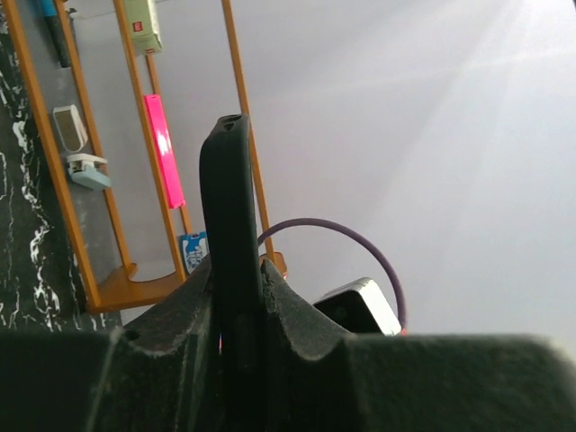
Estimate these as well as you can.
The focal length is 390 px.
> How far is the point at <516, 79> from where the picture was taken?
The depth is 0.798 m.
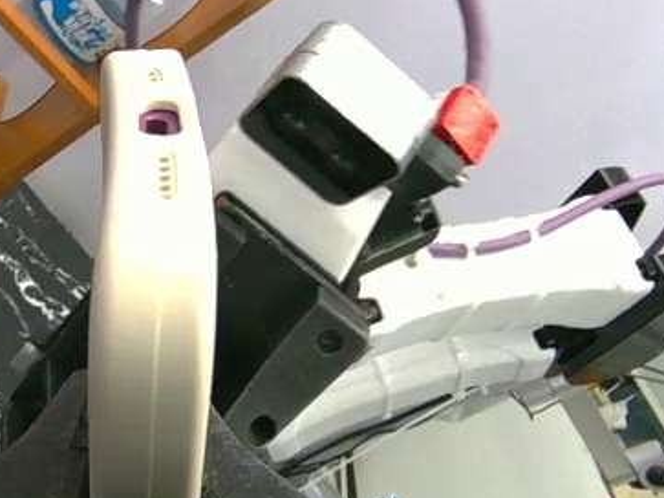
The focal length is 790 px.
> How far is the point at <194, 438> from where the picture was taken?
The depth is 0.081 m.
